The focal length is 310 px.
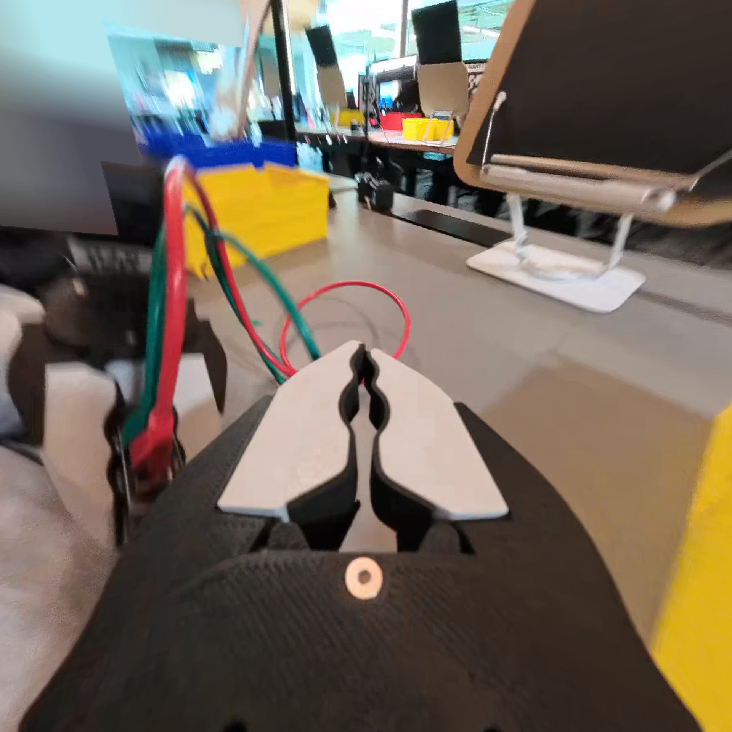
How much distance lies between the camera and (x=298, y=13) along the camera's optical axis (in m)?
4.745

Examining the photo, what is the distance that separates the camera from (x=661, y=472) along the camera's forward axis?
230mm

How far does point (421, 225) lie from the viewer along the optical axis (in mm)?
690

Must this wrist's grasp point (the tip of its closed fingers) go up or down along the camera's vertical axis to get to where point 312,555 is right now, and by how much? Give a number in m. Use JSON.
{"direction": "down", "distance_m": 0.040}

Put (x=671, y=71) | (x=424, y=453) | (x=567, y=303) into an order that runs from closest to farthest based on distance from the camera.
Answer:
1. (x=424, y=453)
2. (x=671, y=71)
3. (x=567, y=303)

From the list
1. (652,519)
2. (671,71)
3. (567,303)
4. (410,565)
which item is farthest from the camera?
(567,303)

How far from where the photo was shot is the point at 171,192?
10.6cm

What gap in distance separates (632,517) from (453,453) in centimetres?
21.7

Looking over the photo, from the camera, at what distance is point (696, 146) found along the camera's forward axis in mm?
291

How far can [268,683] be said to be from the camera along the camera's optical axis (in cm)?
4.0

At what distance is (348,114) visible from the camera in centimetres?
251.4

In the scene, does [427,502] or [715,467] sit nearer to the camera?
[427,502]

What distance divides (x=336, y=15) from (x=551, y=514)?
7.356 metres

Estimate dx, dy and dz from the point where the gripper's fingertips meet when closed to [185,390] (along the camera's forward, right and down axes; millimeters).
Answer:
(32, -104, 21)

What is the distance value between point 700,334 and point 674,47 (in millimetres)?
297

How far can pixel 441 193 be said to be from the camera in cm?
228.3

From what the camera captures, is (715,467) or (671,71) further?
(671,71)

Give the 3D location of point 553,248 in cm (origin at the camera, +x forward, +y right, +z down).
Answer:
(57.6, 35.2, -22.0)

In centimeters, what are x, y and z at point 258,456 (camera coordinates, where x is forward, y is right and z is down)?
(7.6, -2.7, 2.2)

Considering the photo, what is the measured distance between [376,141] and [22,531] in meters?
2.504

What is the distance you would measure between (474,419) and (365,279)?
0.423 m

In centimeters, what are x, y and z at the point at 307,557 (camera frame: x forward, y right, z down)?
(5.3, -1.0, 3.3)

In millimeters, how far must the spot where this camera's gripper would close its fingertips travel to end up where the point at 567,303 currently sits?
401

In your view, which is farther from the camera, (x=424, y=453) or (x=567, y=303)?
(x=567, y=303)

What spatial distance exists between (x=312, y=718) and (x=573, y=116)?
0.516m

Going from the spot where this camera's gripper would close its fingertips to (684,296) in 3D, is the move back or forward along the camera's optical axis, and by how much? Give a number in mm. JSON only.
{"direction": "forward", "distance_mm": 292}

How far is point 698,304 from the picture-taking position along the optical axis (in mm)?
420
